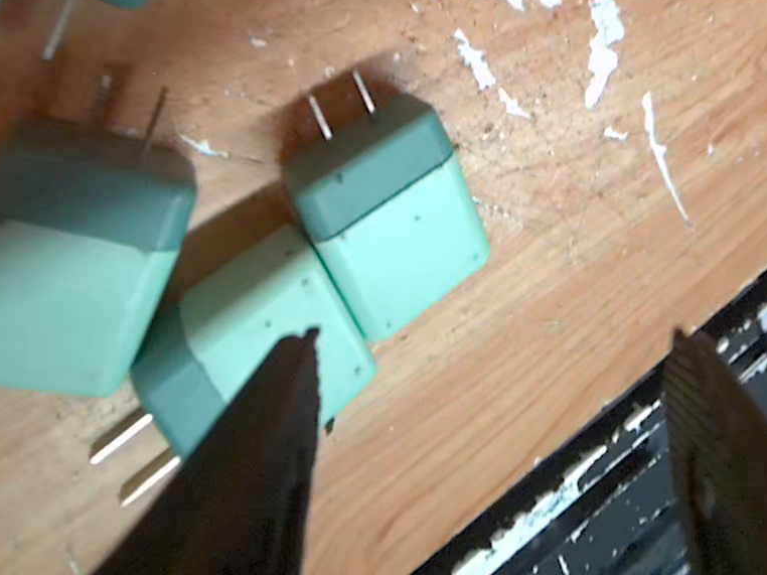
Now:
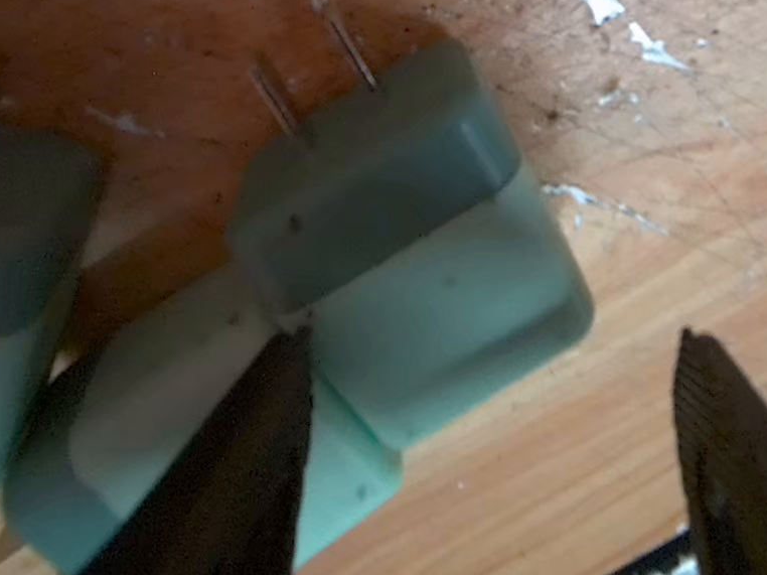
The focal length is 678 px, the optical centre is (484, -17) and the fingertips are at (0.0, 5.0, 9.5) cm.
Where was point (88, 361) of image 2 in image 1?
[191, 288]
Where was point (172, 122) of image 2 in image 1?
[233, 147]
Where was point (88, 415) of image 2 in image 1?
[195, 319]
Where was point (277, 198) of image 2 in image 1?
[326, 169]
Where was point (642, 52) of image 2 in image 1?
[506, 107]
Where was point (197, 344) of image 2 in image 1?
[268, 269]
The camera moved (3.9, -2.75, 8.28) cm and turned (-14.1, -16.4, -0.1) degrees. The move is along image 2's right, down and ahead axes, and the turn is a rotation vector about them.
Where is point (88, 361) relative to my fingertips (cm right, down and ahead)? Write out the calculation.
In image 1: (191, 288)
Lens distortion: small
Corrected for the turn = (191, 288) rotated by (14.1, 16.4, 0.1) degrees = (414, 89)
Parallax in x = 414 - 88 = 326 px
Pixels from centre = 414 - 484 = -70 px
Depth = (focal length × move right - pixels from centre × move ahead) / parallax = (678 × 3.9 - (-70) × 8.28) / 326 = (2644.2 - (-579.6)) / 326 = 3223.8 / 326 = 9.9 cm
Right of the camera ≈ -5.8 cm
Down from the camera ≈ 5.2 cm
From the fingertips = (right, down, depth) - fingertips = (-5.8, 5.2, 9.9) - (0.0, 5.0, 9.5) = (-5.8, 0.2, 0.4) cm
Between the fingers? no
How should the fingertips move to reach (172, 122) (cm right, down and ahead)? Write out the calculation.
In image 1: (233, 147)
Lens distortion: small
Corrected for the turn = (233, 147) rotated by (14.1, 16.4, 0.1) degrees = (442, -29)
Parallax in x = 442 - 172 = 270 px
Pixels from centre = 442 - 484 = -42 px
Depth = (focal length × move right - pixels from centre × move ahead) / parallax = (678 × 3.9 - (-42) × 8.28) / 270 = (2644.2 - (-347.76)) / 270 = 2991.96 / 270 = 11.1 cm
Right of the camera ≈ -5.1 cm
Down from the camera ≈ 2.1 cm
From the fingertips = (right, down, depth) - fingertips = (-5.1, 2.1, 11.1) - (0.0, 5.0, 9.5) = (-5.1, -2.9, 1.6) cm
Between the fingers? no
